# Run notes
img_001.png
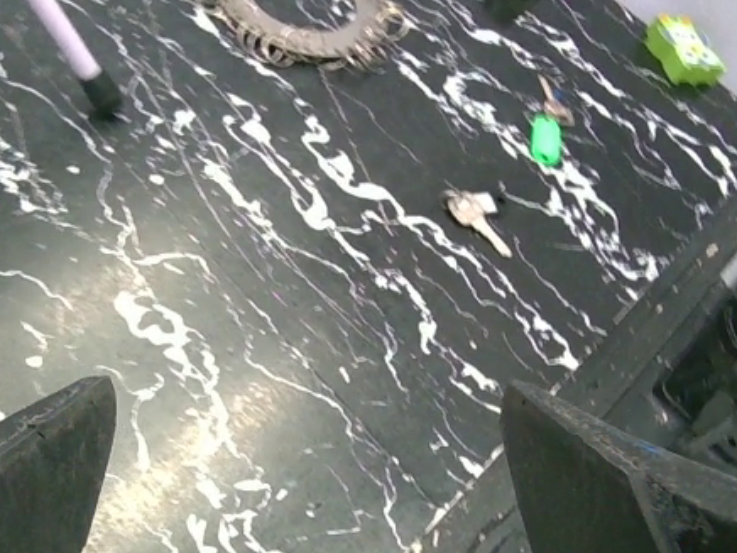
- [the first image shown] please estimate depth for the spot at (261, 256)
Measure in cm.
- 39.7cm
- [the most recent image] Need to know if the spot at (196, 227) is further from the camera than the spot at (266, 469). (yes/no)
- yes
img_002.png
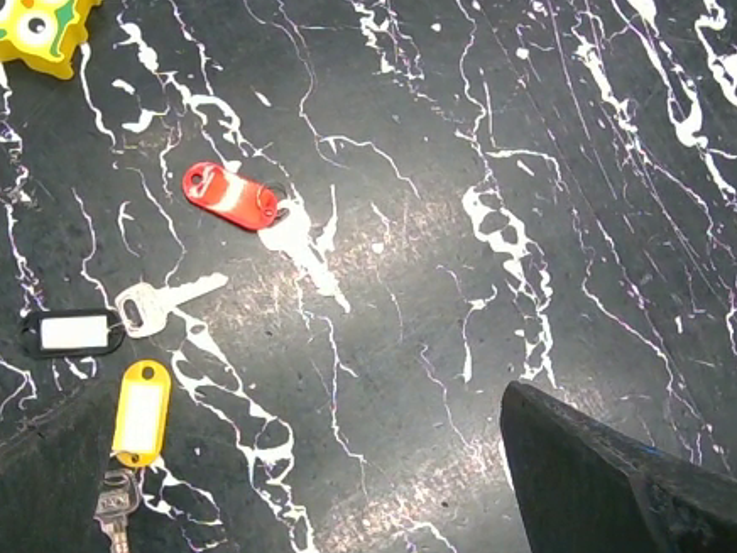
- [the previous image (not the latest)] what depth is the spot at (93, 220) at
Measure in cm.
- 37.4cm
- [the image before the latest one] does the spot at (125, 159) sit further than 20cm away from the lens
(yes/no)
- yes
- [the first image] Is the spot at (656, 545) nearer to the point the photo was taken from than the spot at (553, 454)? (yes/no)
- yes
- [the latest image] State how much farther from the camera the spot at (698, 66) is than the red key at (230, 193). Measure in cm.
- 6.9cm
